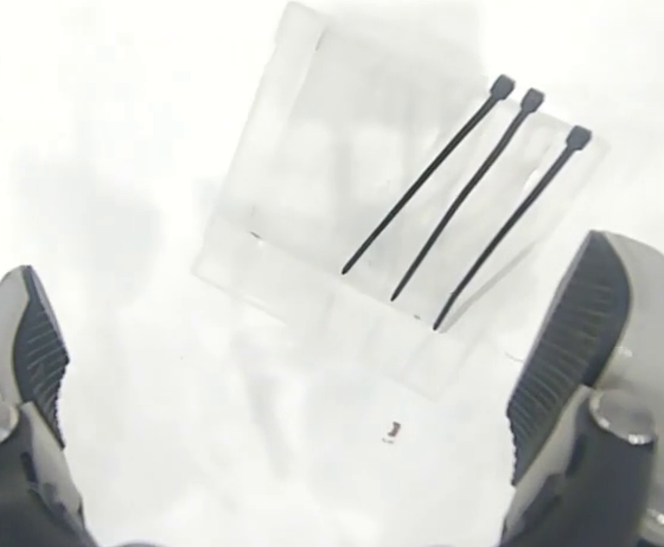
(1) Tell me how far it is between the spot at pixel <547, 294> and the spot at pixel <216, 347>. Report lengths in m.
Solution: About 0.136 m.
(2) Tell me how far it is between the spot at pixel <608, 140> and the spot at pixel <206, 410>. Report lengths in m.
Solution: About 0.197 m.
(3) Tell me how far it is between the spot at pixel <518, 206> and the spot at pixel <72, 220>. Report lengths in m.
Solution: About 0.183 m.
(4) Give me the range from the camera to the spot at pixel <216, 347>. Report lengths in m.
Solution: About 0.234 m.
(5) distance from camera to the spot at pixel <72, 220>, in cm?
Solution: About 22.5 cm.
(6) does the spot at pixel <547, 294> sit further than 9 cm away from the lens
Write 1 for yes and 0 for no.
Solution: 1
